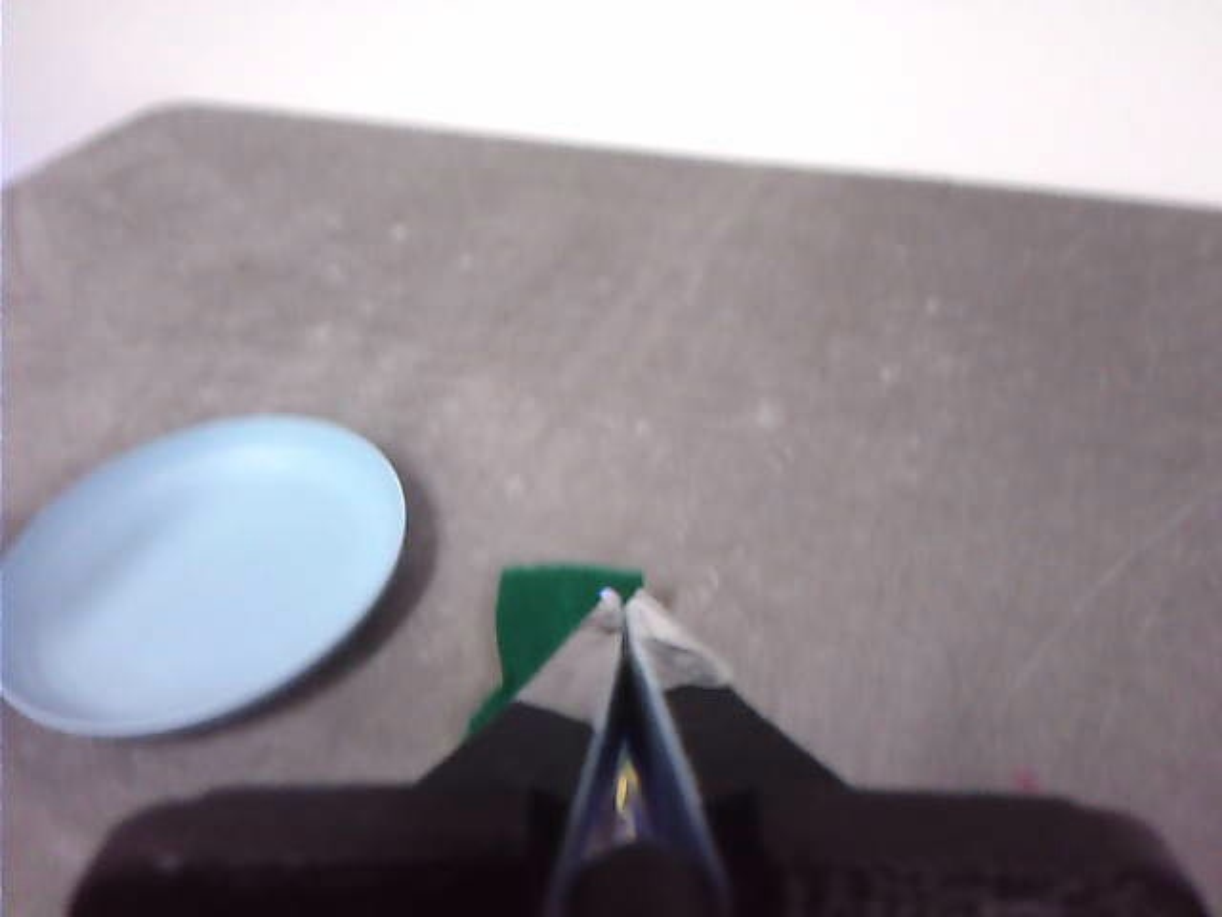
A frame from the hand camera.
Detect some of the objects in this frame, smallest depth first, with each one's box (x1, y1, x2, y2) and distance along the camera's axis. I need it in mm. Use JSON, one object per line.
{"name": "green cloth", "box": [468, 564, 643, 734], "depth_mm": 410}
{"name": "light blue plate", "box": [2, 415, 407, 736], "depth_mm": 453}

